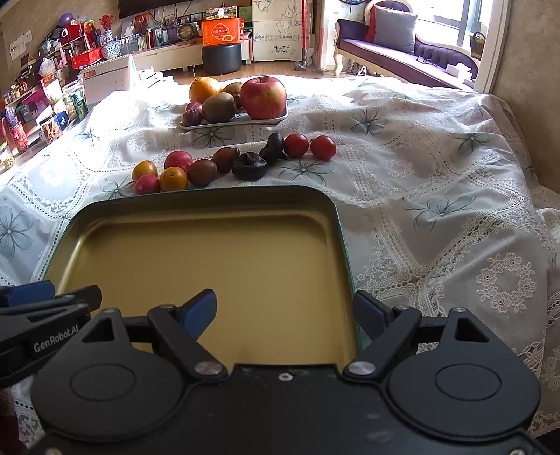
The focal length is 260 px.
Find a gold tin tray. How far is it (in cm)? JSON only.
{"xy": [269, 248], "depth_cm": 24.7}
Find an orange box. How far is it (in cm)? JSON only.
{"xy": [218, 32], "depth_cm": 185.0}
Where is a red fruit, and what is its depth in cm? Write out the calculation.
Location: (323, 147)
Endpoints: (312, 153), (334, 142)
Span in the image = √((334 - 312)² + (153 - 142)²) = 25 px
Real span ≈ 3.3 cm
Distance from the camera = focal length × real span / span in the image = 260 × 3.3 / 25 = 34.3 cm
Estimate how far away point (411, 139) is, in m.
0.342
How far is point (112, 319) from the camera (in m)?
0.071
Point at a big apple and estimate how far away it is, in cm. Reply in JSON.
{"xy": [263, 95], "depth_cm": 35.6}
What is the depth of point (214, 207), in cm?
26.9
